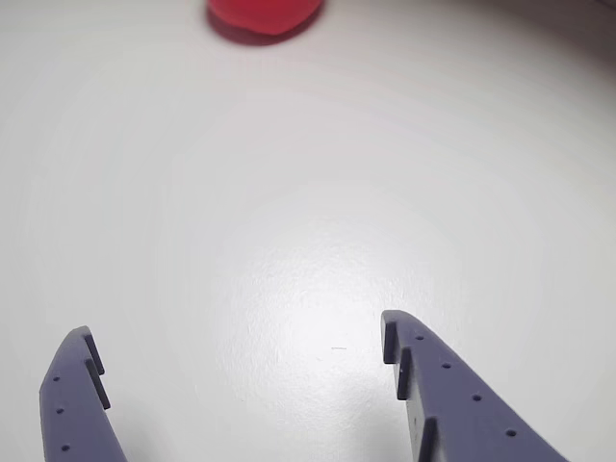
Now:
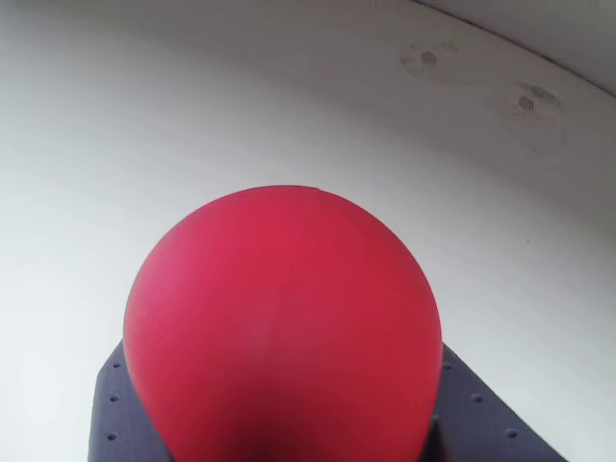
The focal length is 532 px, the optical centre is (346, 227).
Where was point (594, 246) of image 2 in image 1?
[448, 37]
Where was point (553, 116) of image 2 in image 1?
out of view
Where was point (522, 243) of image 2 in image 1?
[404, 35]
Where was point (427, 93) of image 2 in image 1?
out of view
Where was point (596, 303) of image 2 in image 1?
[449, 58]
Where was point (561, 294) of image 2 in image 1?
[427, 53]
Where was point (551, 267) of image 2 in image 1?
[422, 43]
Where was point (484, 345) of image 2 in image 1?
[383, 70]
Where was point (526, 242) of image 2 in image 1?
[407, 34]
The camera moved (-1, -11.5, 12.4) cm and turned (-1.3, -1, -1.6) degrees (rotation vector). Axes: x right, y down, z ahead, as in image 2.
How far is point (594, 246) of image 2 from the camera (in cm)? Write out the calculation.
Same point in image 1: (448, 37)
Lens distortion: too large to triangulate
Depth ≈ 14.3 cm
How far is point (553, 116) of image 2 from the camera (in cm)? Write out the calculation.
Same point in image 1: out of view, so can't triangulate
Depth ≈ 16.6 cm
